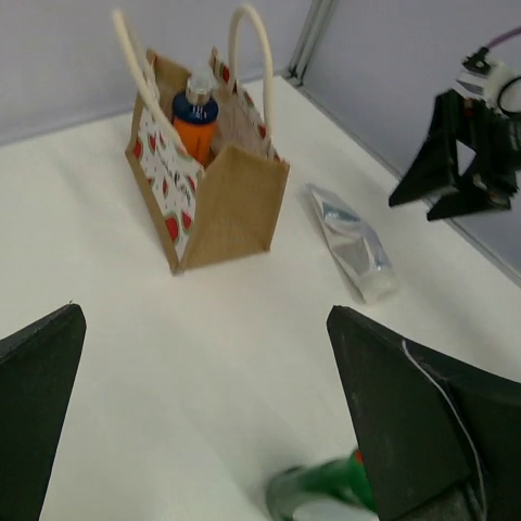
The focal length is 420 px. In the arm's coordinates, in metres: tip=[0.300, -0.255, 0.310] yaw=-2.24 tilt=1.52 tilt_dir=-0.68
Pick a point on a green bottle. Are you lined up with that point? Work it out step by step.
Green bottle: at (339, 480)
Going straight down, the gripper lands at: (148, 479)
Offset right in the image ≈ 0.118 m
Offset up in the image ≈ -0.019 m
Image right, in the arm's axes = (cos(yaw), sin(yaw)) = (cos(-2.24), sin(-2.24)) = (-0.620, -0.784)
Image up, in the arm's axes = (-sin(yaw), cos(yaw)) = (0.784, -0.620)
Move = offset right * image right + offset up * image up = 0.118 * (-0.620, -0.784) + (-0.019) * (0.784, -0.620) = (-0.088, -0.081) m
New position = tip + move = (0.300, -0.255) + (-0.088, -0.081) = (0.212, -0.336) m
Distance to move = sqrt((-0.088)^2 + (-0.081)^2) = 0.120 m
Lined up (within 0.02 m)? 0.120 >= 0.02, so no
